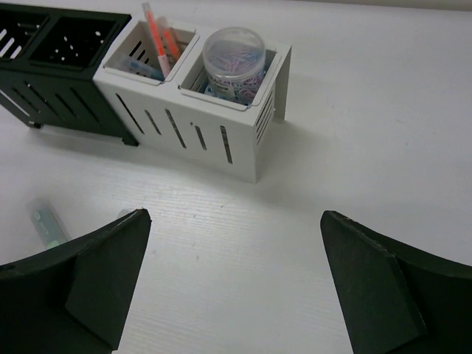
Is the white container at (x=217, y=133) positioned to the left or right of the gripper in this frame? Format: JSON
=> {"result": "left"}
Say whether the black organiser at (x=53, y=48) is less than 6 inches from the pincer tips. Format: JSON
=> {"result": false}
distance from camera to the white container at (x=217, y=133) (inches)? A rough figure will do. Format: JSON
=> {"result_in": 11}
